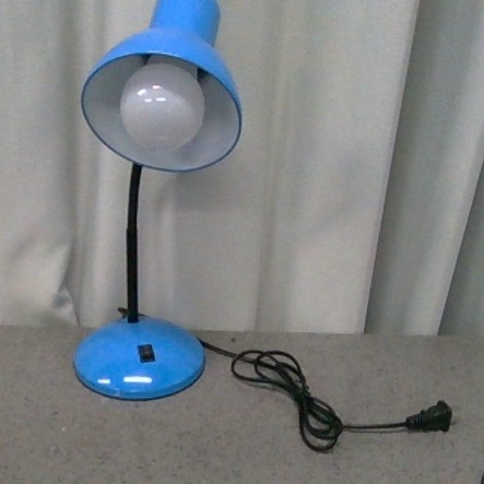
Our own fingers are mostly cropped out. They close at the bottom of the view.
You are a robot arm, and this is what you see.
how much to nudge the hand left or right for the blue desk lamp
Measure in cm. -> left: 1.8
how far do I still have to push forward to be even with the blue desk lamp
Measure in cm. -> 35.5
